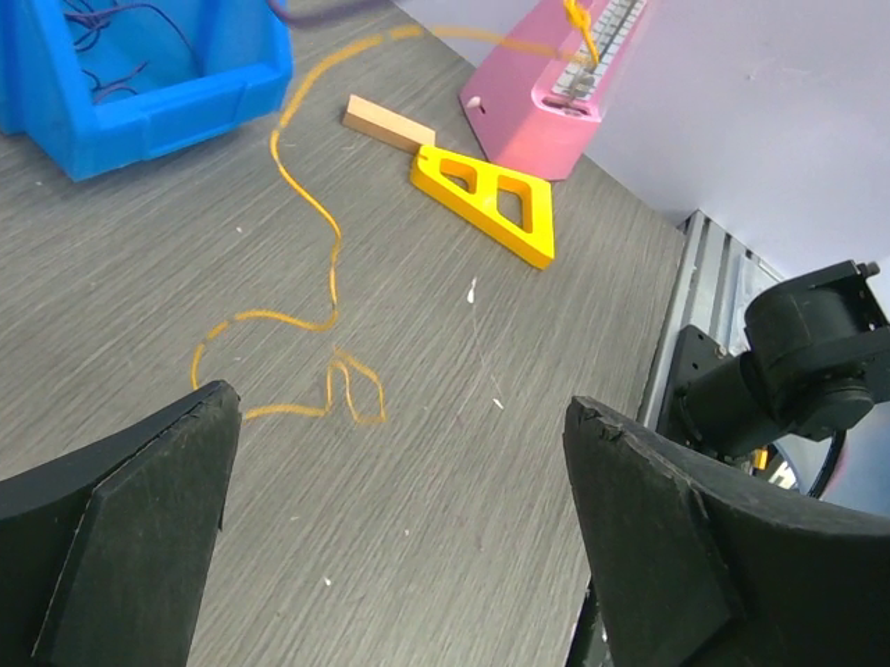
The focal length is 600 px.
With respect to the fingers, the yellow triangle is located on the right.
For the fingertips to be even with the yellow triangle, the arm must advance 12 inches.
